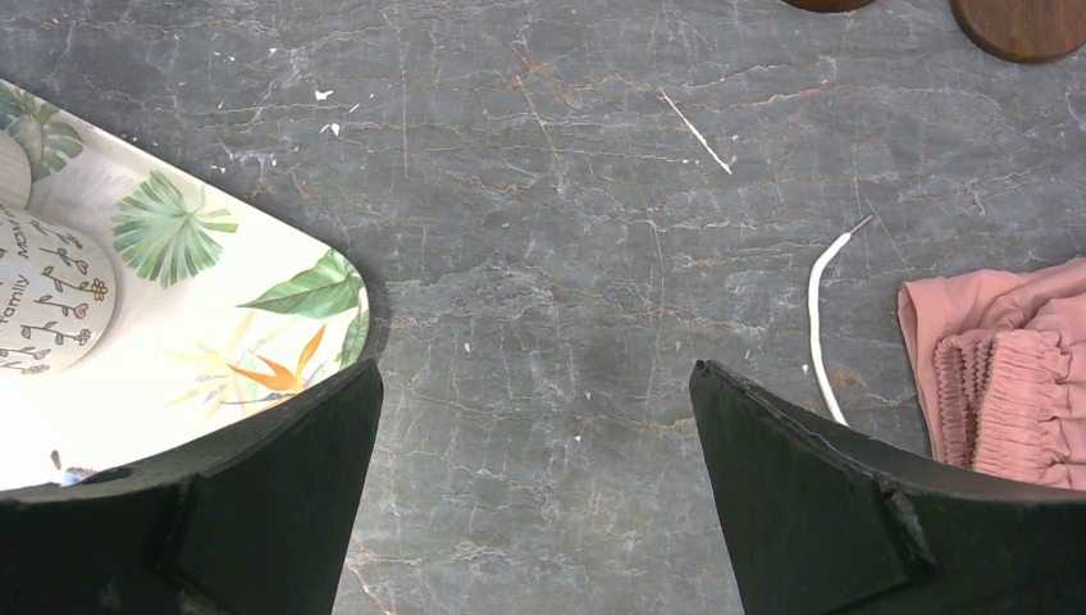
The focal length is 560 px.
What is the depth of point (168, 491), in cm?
6.5
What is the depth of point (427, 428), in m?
0.306
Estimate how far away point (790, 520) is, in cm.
9.2
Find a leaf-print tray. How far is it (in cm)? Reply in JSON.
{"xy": [238, 323], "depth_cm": 31.2}
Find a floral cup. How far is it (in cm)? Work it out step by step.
Position in the image: (58, 282)
Edges: (58, 226), (58, 369)
Apparent size = 369 - 226 = 143 px
Real size ≈ 7.5 cm
Distance = focal length · real size / apparent size = 560 · 7.5 / 143 = 29.4 cm
